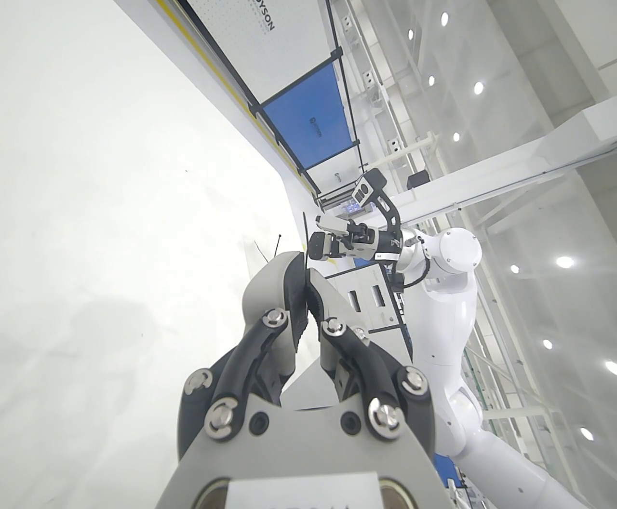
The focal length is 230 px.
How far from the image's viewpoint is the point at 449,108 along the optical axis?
12.840 ft

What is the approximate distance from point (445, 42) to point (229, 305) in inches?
216.46

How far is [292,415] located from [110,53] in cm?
42.5

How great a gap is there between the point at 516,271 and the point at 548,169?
1799 mm

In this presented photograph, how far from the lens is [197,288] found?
273 millimetres

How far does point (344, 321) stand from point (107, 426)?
199 millimetres

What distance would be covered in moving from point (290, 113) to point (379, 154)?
9.321ft

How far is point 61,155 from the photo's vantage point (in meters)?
0.180

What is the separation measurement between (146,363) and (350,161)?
3.665m

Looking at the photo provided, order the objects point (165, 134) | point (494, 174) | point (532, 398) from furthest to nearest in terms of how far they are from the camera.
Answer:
point (532, 398)
point (494, 174)
point (165, 134)

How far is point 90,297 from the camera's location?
0.172 metres

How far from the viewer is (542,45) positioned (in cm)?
239.1

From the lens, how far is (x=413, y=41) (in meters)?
3.968

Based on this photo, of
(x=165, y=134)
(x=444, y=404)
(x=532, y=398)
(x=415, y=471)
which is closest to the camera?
(x=415, y=471)

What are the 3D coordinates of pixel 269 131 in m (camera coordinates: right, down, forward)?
(-0.432, -1.635, 2.555)

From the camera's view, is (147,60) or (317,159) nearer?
(147,60)

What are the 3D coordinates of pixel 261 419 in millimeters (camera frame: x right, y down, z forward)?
(-13, 43, 62)

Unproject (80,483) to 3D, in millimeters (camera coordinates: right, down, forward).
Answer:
(-147, 139, 131)

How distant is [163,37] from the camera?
4.228 feet

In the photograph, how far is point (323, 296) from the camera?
4.11 inches

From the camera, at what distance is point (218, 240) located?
340 millimetres

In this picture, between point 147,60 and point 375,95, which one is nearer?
point 147,60

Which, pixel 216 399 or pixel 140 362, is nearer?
pixel 216 399
